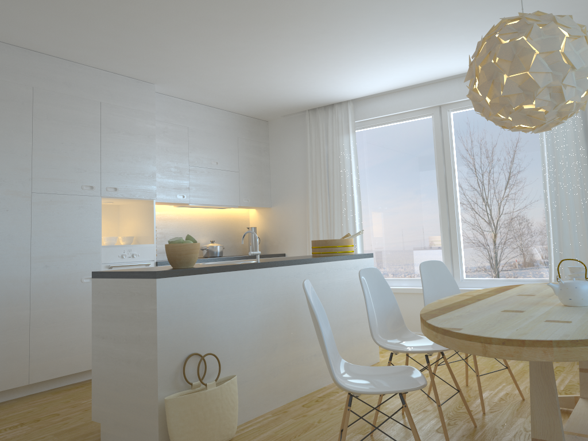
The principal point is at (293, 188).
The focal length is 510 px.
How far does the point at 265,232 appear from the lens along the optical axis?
6691 mm

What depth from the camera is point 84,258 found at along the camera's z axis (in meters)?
4.27

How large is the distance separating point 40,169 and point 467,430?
3552mm

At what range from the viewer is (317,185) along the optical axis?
20.2 ft

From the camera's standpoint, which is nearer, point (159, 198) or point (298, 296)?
point (298, 296)

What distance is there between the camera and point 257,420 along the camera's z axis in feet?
10.2

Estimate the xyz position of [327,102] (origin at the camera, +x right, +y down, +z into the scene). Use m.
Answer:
(0.39, -1.01, 5.99)

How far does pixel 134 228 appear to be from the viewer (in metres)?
5.09

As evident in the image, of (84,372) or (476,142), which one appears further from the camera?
(476,142)

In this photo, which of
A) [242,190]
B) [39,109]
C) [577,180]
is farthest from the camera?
[242,190]

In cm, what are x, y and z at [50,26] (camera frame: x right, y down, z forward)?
(-176, -117, 368)

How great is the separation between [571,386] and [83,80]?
4.50 metres

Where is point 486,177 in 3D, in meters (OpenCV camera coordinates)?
(1.94, -0.11, 5.12)

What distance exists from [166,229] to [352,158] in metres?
2.27

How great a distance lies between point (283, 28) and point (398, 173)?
8.01ft

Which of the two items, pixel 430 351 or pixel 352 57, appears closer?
pixel 430 351

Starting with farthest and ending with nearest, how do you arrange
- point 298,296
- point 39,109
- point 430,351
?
point 39,109 → point 298,296 → point 430,351

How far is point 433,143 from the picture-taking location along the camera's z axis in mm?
5480

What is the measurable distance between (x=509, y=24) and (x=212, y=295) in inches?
85.3

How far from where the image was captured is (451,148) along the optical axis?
534 cm

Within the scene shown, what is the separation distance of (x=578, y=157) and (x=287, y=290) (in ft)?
9.49

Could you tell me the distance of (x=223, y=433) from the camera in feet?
8.98

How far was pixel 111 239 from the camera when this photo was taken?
480cm
